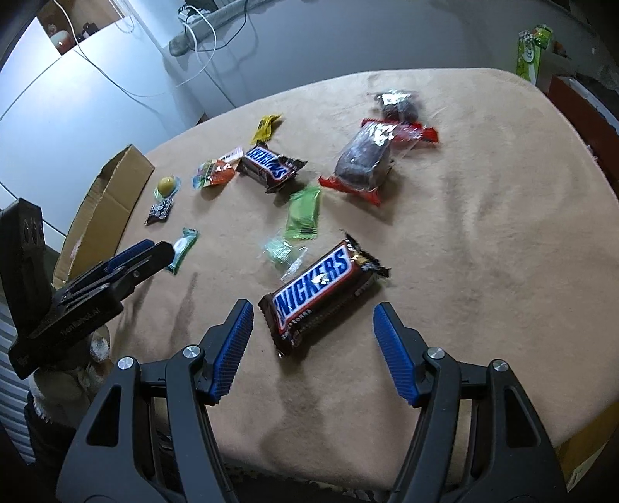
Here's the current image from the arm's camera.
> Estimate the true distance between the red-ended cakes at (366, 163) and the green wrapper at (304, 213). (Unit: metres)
0.057 m
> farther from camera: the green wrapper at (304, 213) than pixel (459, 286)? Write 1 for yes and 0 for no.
1
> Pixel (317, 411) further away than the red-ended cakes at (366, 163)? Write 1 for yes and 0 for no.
0
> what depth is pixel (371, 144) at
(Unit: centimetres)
14.8 cm
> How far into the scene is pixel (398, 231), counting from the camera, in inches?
5.7 in
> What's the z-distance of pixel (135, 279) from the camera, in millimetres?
132 mm
